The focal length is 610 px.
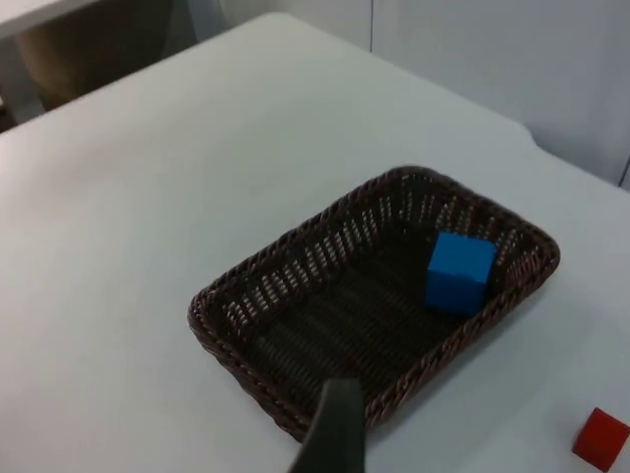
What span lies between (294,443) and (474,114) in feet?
1.739

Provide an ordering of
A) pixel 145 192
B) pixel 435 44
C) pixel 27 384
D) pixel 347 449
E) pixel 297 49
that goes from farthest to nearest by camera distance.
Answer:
pixel 297 49 → pixel 435 44 → pixel 145 192 → pixel 27 384 → pixel 347 449

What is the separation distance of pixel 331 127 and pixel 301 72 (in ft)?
0.489

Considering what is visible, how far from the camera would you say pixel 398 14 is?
2.816 ft

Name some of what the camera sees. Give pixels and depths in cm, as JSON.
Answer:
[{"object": "basket", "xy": [253, 288], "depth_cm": 55.8}, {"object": "cube", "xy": [460, 272], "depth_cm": 54.0}]

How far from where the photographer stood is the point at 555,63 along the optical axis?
2.369 ft

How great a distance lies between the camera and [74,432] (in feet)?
1.701

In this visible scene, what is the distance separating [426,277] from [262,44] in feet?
1.824

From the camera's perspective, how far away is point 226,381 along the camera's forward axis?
54.9 centimetres

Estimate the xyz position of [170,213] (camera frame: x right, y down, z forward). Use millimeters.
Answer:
(-168, -26, 716)

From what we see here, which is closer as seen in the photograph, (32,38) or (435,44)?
(435,44)

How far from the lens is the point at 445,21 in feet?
2.642

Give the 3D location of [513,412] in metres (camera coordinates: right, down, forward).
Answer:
(0.168, 0.149, 0.520)

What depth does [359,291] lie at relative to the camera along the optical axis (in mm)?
604

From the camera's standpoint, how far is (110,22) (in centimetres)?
136.7

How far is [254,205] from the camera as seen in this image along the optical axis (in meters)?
0.720

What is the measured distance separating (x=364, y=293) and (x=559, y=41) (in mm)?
369

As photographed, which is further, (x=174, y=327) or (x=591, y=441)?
(x=174, y=327)
